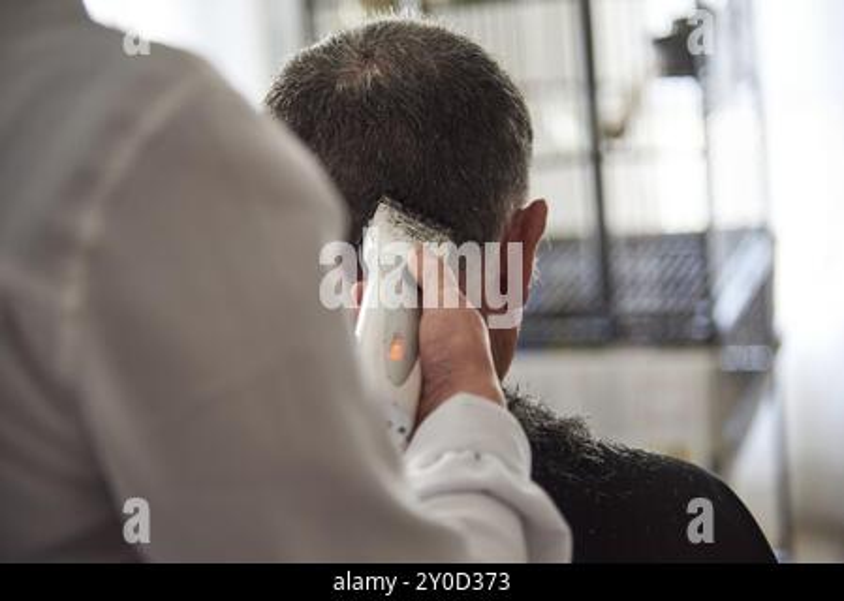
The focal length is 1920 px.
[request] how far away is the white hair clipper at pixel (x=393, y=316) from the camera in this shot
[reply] around 111.1 cm
